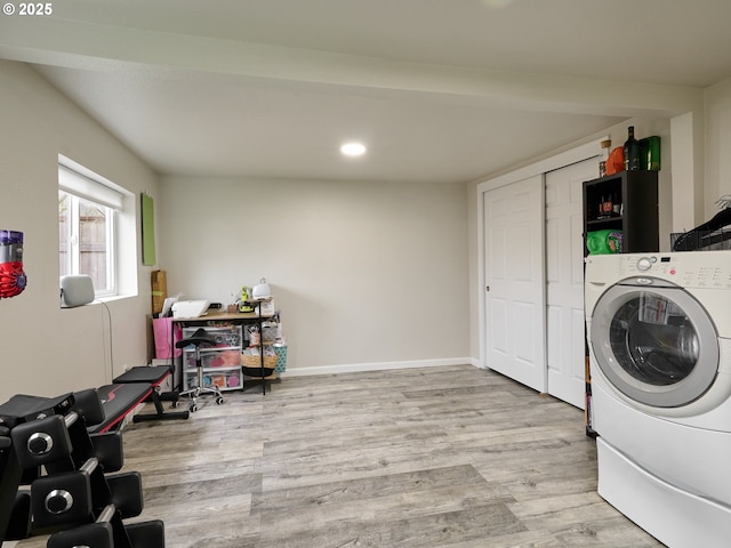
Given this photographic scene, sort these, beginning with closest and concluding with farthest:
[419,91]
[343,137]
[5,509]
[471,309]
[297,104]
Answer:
[5,509], [419,91], [297,104], [343,137], [471,309]

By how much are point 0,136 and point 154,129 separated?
114 centimetres

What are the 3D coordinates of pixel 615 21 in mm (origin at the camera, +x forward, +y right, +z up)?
(1599, 1033, 1047)

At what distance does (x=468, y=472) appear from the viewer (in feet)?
7.34

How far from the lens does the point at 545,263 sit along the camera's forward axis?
351 centimetres

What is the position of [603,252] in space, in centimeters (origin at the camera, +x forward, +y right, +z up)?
(252, 156, 14)

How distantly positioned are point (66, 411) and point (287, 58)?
1.62 meters

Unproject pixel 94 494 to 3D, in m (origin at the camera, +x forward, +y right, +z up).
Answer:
(1.21, -0.85, -0.69)

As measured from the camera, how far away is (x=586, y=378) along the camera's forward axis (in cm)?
272

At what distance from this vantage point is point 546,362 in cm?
356

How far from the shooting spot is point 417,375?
4.29 meters

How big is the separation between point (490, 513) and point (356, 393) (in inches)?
76.3

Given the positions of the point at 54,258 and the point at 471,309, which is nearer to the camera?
the point at 54,258

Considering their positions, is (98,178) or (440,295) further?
(440,295)

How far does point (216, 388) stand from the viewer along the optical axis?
142 inches

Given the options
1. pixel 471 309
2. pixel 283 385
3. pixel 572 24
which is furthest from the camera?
pixel 471 309

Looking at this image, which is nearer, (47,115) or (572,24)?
(572,24)

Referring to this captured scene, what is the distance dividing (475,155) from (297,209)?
6.47ft

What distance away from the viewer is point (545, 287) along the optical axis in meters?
3.52

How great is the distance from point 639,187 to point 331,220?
2.89 metres

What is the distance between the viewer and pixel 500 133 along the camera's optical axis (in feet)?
9.55

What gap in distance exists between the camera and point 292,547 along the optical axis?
1672mm

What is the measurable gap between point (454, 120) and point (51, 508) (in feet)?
8.97
